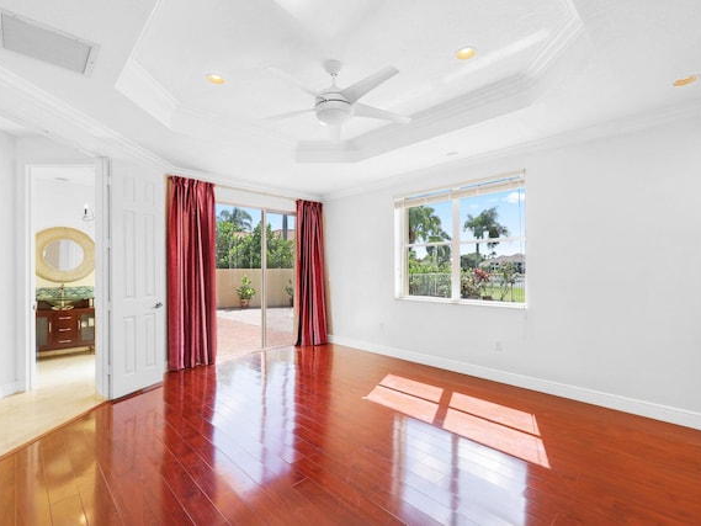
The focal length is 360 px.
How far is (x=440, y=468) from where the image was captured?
2.38 m

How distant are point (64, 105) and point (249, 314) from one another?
140 inches

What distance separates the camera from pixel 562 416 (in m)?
3.19

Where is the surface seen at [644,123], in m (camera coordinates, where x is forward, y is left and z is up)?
(3.17, -2.57, 1.21)

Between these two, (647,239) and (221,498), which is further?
(647,239)

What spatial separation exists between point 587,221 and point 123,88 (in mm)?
4184

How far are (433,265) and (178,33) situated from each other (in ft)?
12.5

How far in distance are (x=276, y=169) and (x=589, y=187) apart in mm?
3566

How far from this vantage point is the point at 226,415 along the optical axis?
3205 millimetres

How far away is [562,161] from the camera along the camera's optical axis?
369cm

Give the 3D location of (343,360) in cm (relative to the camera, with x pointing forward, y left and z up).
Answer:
(514, 10, -138)

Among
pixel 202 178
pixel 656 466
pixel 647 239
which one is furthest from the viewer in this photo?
pixel 202 178

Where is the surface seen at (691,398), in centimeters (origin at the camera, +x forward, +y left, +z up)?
(299, -281, -111)

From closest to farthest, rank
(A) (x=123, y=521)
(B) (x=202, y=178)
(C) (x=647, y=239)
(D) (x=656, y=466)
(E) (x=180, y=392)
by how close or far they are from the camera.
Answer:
(A) (x=123, y=521), (D) (x=656, y=466), (C) (x=647, y=239), (E) (x=180, y=392), (B) (x=202, y=178)

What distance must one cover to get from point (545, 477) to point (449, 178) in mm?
3425

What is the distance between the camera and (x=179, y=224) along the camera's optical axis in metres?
4.63

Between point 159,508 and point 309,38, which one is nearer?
point 159,508

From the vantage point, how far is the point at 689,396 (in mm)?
2999

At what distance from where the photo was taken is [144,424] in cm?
305

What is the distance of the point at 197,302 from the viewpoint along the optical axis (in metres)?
4.81

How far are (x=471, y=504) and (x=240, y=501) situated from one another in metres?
1.29

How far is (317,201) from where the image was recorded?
6.33 m
